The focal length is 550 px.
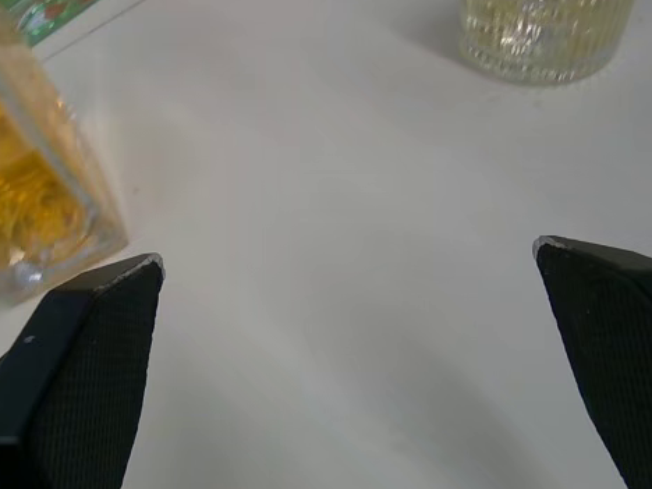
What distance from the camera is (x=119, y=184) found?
233mm

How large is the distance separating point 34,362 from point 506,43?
0.735 ft

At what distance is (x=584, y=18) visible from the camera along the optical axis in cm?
21.3

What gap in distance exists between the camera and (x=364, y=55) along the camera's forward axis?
25.5 centimetres

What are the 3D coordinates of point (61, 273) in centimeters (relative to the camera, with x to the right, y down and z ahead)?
(-9.9, 1.1, 20.3)

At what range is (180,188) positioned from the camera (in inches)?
8.92

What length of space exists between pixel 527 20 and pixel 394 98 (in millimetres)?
60

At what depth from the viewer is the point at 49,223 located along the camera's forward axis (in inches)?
7.46

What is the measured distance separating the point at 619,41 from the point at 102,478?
243 mm

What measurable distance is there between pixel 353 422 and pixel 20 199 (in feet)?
0.425

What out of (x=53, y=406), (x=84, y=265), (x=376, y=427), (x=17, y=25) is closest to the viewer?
(x=53, y=406)

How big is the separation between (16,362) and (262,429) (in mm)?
109

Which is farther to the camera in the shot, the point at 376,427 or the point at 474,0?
the point at 474,0

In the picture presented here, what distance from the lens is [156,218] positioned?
0.219 metres

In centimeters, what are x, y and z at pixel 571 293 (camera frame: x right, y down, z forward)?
(4.0, 0.8, 9.3)

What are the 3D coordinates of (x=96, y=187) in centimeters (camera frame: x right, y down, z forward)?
(-9.0, -2.2, 21.2)

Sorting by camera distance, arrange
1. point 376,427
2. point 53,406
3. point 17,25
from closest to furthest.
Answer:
point 53,406, point 376,427, point 17,25

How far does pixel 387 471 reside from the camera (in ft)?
0.503

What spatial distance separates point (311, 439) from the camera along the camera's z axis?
0.527ft

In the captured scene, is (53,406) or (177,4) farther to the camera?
(177,4)

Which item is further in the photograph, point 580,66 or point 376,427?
point 580,66

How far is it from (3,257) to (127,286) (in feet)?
0.431

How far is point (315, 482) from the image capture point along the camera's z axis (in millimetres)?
154
